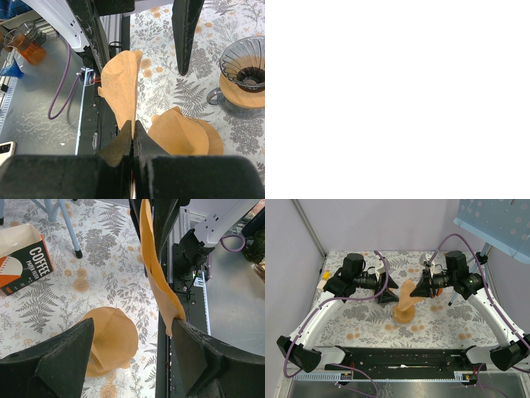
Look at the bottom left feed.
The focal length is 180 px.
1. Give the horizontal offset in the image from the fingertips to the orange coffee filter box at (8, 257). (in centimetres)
left: 26.3 cm
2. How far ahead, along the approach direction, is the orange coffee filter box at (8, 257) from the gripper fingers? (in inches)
8.8 in
